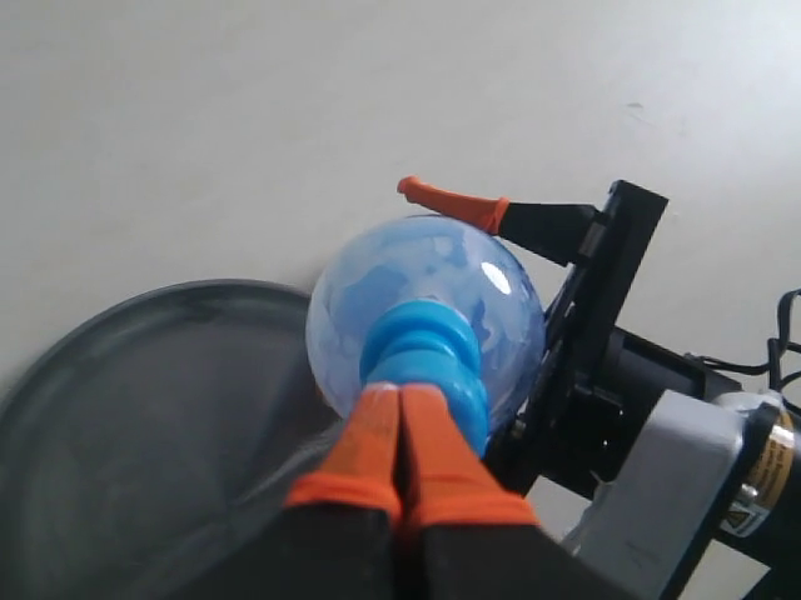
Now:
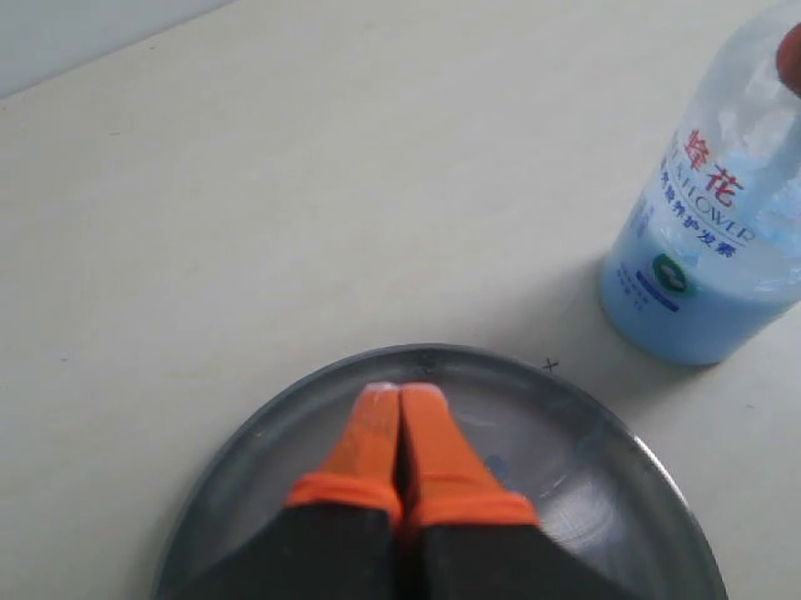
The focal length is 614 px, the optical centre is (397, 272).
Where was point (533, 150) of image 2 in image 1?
[329, 71]
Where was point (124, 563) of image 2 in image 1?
out of view
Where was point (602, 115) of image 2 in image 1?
[399, 34]
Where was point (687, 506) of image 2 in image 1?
hidden
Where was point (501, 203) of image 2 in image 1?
[294, 131]
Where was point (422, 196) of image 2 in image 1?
[210, 120]
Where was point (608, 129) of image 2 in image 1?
[404, 51]
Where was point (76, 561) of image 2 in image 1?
out of view
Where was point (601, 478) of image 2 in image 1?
hidden
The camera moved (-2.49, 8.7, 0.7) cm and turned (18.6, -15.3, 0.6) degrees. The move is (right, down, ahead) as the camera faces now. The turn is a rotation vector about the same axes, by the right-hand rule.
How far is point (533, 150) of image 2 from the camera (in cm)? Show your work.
Same point in image 1: (329, 71)
Lens distortion: small
With the camera's turn undone = (329, 71) rotated by (-18.6, 15.3, -0.6) degrees = (494, 277)
Shift in y = 277 - 150 = 127 px
Pixels from centre = 277 - 272 = 5 px
Depth = (focal length * move down - pixels from centre * move ahead) / shift = (614 * 8.7 - 5 * 0.7) / 127 = (5341.8 - 3.5) / 127 = 5338.3 / 127 = 42.0 cm
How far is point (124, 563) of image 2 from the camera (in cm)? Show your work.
Same point in image 1: out of view, so can't triangulate
Depth by eye ~ 30.9 cm
